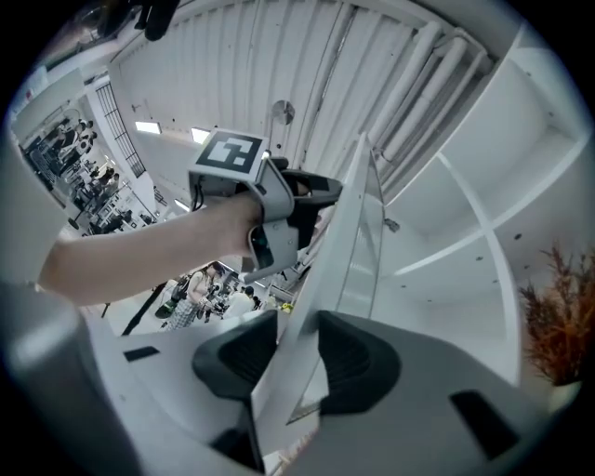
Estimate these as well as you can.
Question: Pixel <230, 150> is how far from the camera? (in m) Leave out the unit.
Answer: 0.110

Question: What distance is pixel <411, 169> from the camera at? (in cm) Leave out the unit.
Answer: 84.5

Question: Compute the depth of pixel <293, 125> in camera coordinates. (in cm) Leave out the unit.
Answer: 121.1

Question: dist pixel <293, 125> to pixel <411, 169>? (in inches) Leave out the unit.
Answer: 46.7

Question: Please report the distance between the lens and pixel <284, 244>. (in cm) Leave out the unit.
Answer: 13.8

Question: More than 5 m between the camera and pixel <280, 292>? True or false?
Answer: false

